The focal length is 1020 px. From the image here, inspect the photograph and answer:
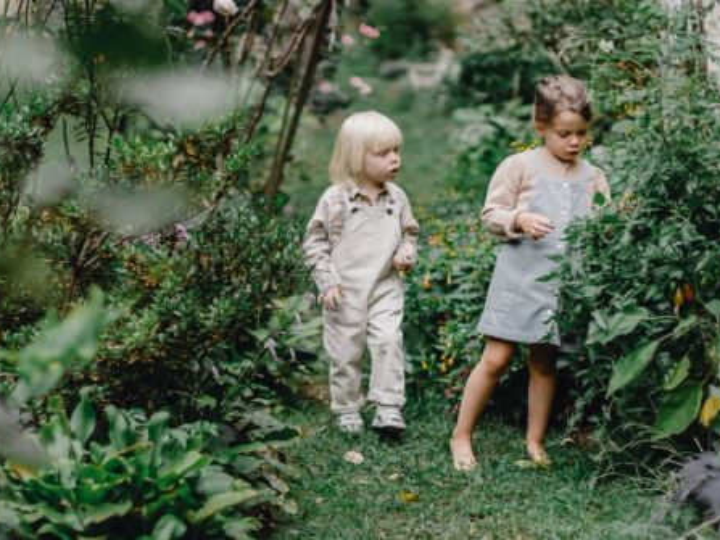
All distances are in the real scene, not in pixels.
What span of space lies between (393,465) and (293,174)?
4.38 metres

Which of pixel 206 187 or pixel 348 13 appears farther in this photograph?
pixel 348 13

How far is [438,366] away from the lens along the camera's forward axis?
4760 millimetres

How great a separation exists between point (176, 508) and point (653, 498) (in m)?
1.61

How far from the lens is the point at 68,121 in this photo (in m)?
3.85

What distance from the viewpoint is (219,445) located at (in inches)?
132

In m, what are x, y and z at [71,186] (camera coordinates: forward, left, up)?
(3.31, 0.93, 0.27)

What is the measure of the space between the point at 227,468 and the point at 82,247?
2.84 feet

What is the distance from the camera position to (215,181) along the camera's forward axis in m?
3.62

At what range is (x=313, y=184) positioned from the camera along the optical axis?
8.84 metres

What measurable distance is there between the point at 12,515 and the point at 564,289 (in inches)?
79.5

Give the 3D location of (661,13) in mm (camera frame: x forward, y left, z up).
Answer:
(3467, -1024, 871)

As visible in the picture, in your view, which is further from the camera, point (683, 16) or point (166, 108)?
point (683, 16)

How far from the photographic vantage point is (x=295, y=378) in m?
5.01

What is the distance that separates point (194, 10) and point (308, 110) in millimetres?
2207

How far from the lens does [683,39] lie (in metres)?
3.43

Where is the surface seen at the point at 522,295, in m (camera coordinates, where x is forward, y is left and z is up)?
(3.93, -0.63, -0.10)

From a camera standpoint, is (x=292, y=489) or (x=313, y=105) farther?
(x=313, y=105)

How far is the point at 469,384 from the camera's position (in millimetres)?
4111

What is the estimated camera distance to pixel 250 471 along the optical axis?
3.36 m

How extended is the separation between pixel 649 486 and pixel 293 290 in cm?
144

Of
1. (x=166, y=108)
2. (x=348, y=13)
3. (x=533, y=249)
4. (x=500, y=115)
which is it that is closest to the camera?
(x=166, y=108)

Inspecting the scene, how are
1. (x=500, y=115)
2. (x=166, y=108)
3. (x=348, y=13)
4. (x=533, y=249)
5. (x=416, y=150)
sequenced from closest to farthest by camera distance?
(x=166, y=108), (x=533, y=249), (x=348, y=13), (x=500, y=115), (x=416, y=150)
